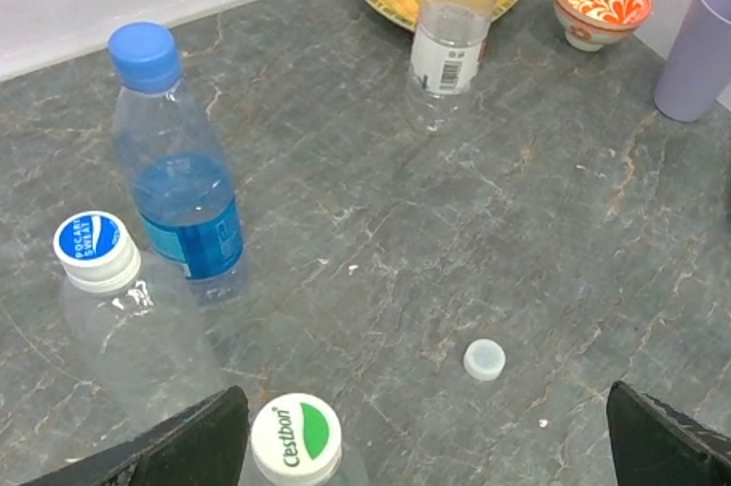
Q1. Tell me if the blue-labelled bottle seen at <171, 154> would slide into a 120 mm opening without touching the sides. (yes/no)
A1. yes

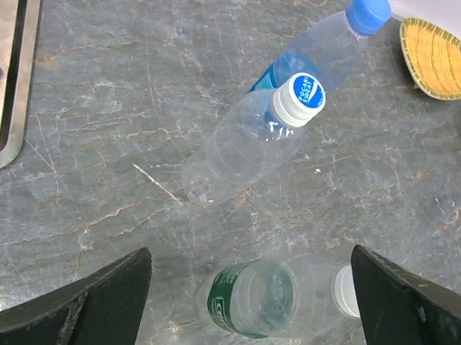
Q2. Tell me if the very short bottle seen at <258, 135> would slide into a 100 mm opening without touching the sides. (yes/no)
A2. yes

